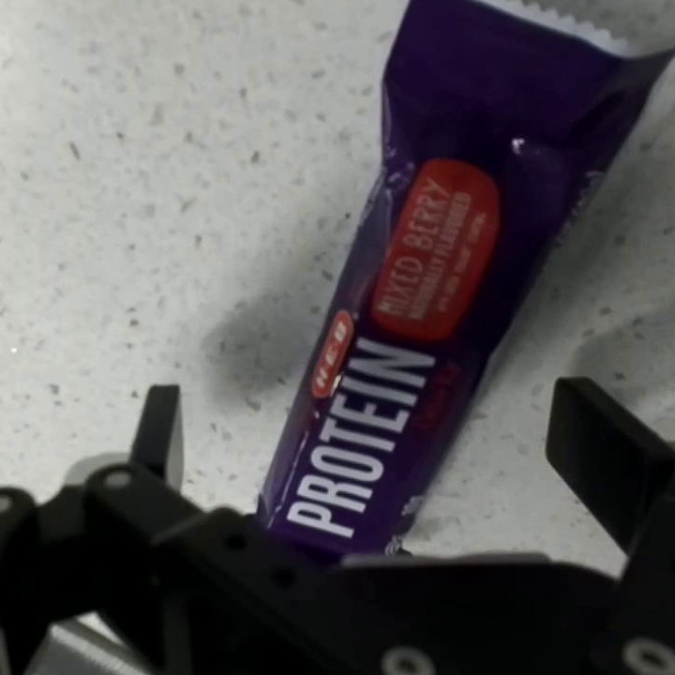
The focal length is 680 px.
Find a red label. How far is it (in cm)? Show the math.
Position in the image: (444, 237)
Endpoints: (404, 337), (473, 166)
Apparent size = sqrt((473 - 404)^2 + (337 - 166)^2) = 184 px
Real size: about 3.6 cm
Depth = focal length * real size / apparent size = 680 * 3.6 / 184 = 13.3 cm
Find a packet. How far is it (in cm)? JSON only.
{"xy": [516, 82], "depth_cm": 12.0}
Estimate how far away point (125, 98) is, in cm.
14.2
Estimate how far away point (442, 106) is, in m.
0.125
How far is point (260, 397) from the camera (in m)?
0.176
